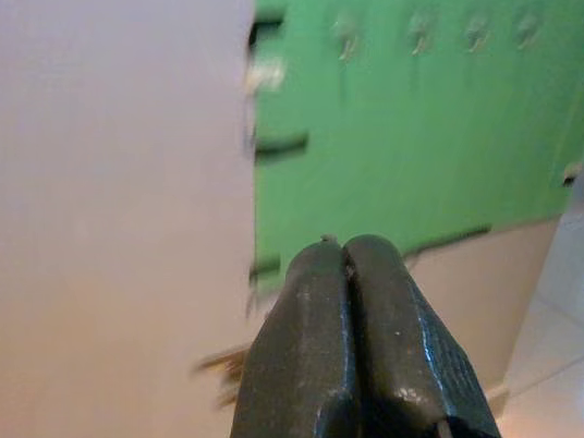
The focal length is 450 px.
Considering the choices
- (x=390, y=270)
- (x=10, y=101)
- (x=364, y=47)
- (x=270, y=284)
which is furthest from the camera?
(x=270, y=284)

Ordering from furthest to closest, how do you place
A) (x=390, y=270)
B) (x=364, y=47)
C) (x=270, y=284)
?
(x=270, y=284)
(x=364, y=47)
(x=390, y=270)

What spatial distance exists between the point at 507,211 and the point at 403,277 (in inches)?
28.48

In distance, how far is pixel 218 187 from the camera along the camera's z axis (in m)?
0.454

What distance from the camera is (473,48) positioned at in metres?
0.504

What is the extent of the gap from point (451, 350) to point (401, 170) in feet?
1.664

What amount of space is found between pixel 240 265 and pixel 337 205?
0.134 m

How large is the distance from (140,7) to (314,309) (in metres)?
0.354

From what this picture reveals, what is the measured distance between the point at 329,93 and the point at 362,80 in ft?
0.132

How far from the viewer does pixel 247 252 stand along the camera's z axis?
50.9 centimetres

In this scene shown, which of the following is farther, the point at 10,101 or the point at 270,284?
the point at 270,284

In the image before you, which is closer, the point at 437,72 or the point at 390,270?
the point at 390,270

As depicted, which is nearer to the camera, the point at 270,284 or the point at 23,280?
the point at 23,280

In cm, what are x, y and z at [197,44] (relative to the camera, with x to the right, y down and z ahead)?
(-8.0, -14.9, 37.7)

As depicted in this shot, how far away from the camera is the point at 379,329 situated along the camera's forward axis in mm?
65

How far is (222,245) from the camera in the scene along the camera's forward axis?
0.490 meters

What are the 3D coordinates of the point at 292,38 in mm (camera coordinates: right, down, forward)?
(1, -167, 407)

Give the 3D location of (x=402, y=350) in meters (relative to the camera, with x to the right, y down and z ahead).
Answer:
(0.015, 0.018, 0.061)

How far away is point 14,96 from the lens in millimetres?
343

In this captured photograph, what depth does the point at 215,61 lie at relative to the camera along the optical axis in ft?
1.280

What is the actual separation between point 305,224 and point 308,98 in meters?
0.151

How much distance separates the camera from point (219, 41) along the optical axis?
1.256ft

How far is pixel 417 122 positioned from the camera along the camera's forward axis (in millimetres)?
524
